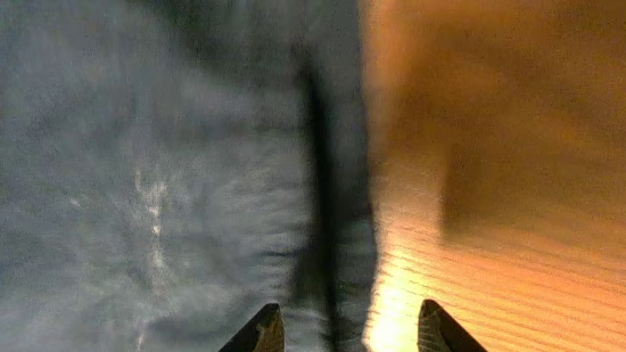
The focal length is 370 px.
What would it take, sideways and vertically, for the arm to point at the black cloth at [181, 209] (cm)?
=> Needs 5.7 cm left and 1.5 cm up to point at the black cloth at [181, 209].
Tool tip moves 8 cm along its heading. Still short of the black cloth at [181, 209] afterwards?
=> No
